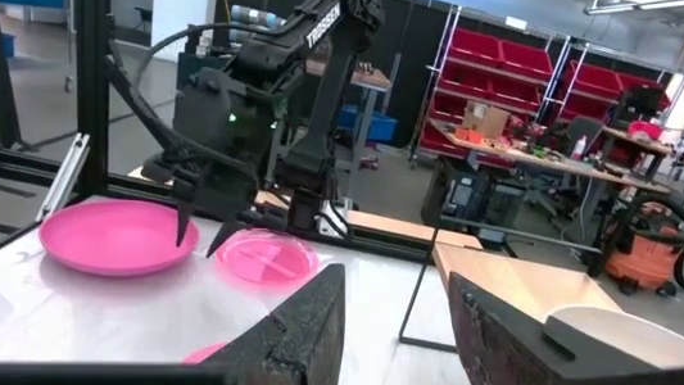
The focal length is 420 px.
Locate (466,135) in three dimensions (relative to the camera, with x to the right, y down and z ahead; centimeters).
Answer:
(92.3, -42.1, 306.3)

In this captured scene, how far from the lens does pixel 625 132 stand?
3461 mm

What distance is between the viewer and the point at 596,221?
316.7 cm

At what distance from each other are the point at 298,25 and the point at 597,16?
4.953 m

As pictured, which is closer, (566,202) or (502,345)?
(502,345)

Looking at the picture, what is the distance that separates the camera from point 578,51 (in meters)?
4.027

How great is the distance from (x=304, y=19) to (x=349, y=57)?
0.477 ft

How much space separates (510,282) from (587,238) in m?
3.173

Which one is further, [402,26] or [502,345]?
[402,26]

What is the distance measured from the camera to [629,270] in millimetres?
2657

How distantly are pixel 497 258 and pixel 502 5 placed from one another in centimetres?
459.9

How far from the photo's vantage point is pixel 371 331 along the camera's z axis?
1.723 ft

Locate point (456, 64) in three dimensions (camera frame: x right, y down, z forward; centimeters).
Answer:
(104.9, -116.9, 381.2)

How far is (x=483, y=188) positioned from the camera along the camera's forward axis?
9.197ft

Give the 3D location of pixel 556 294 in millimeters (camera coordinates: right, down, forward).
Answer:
(221, 105, 416)

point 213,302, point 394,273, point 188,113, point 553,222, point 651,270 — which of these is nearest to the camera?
point 188,113

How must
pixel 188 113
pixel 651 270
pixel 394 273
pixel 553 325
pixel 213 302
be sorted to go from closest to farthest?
pixel 553 325
pixel 188 113
pixel 213 302
pixel 394 273
pixel 651 270

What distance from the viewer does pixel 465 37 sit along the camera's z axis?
382.6cm

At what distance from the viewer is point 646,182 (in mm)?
3030

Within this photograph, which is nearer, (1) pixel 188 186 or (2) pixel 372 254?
(1) pixel 188 186

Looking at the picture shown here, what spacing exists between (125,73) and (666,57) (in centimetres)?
539.2

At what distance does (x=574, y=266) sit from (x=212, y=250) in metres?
2.944

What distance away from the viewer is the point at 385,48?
3.970 meters
